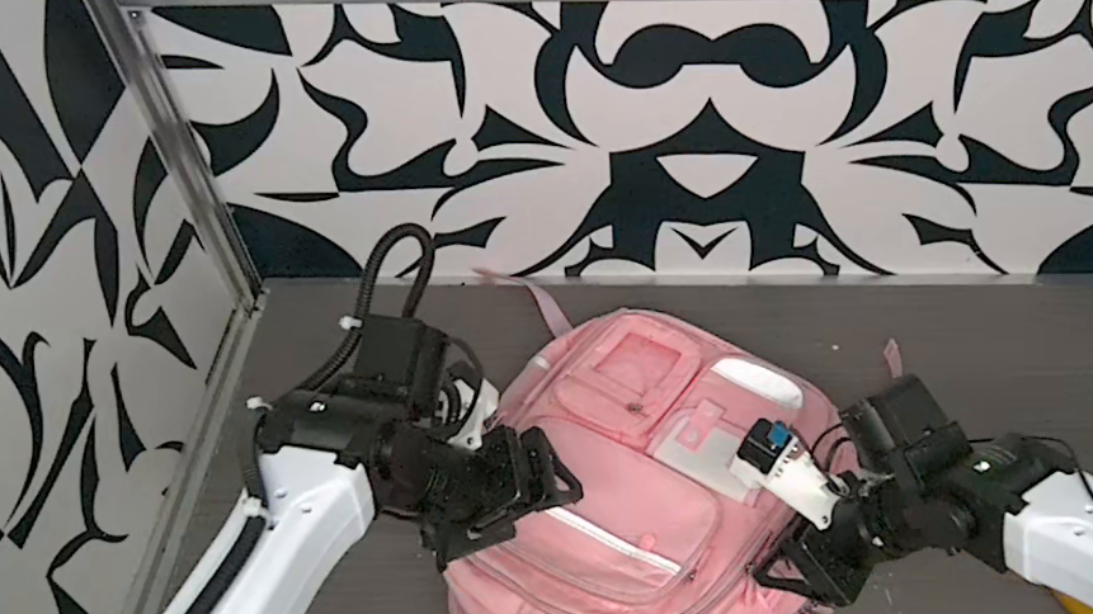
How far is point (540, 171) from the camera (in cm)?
116.4
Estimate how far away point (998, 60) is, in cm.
105.7
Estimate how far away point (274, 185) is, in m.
1.17
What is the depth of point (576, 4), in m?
0.99
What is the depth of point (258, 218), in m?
1.20
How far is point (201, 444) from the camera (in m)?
1.15
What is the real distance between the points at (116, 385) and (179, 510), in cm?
16.6
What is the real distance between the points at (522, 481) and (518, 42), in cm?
53.7
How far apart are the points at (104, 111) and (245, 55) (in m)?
0.15
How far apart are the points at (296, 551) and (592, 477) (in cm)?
45.1
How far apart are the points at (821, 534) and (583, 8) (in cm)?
59.6
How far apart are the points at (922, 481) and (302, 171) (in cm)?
85.7
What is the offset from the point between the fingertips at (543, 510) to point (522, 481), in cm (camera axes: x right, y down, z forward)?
-0.4, -3.5, -9.5
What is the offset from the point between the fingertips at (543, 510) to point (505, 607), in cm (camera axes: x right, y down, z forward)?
-3.9, 9.2, 4.2
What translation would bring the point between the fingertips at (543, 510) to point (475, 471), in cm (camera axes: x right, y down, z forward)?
-3.9, -4.3, -9.8
